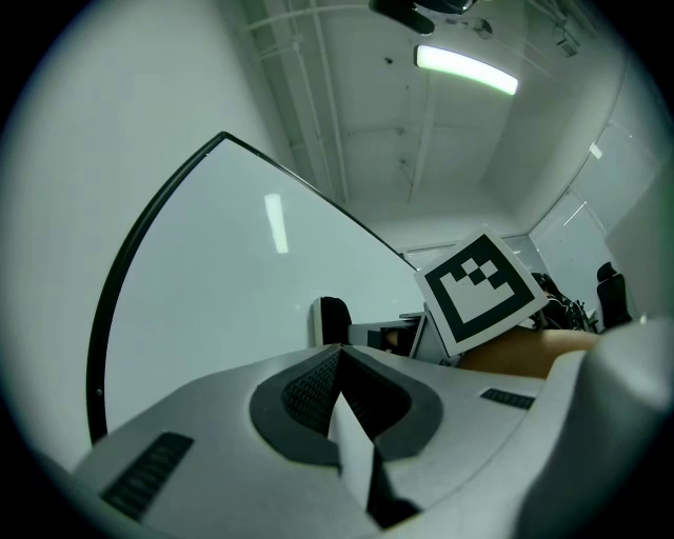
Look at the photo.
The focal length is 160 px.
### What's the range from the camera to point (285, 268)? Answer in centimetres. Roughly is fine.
24 cm.

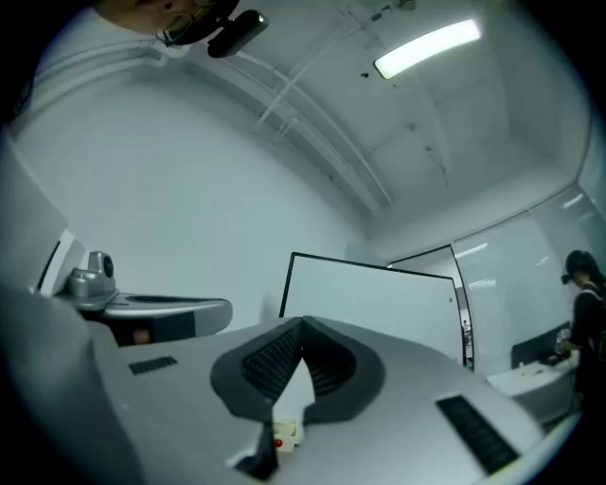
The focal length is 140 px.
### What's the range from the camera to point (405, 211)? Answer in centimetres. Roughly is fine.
213 cm.

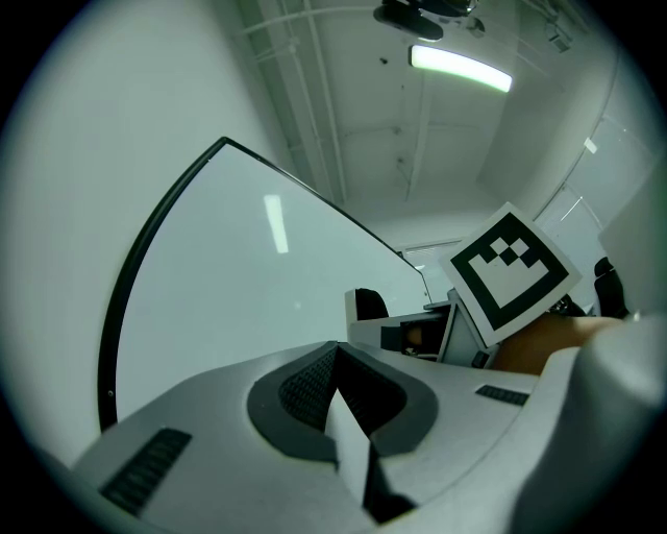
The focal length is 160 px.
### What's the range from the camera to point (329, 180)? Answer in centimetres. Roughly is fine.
220 cm.

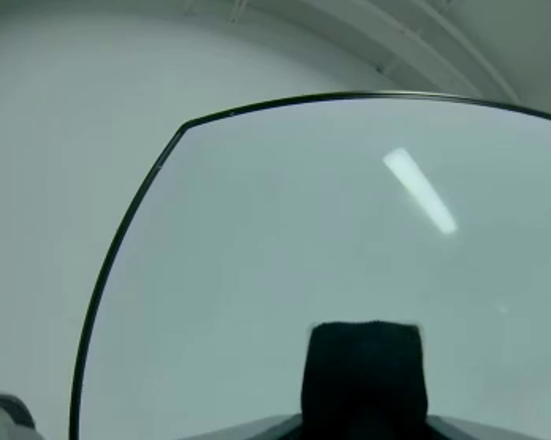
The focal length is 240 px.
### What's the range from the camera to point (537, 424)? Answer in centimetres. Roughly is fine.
5 cm.

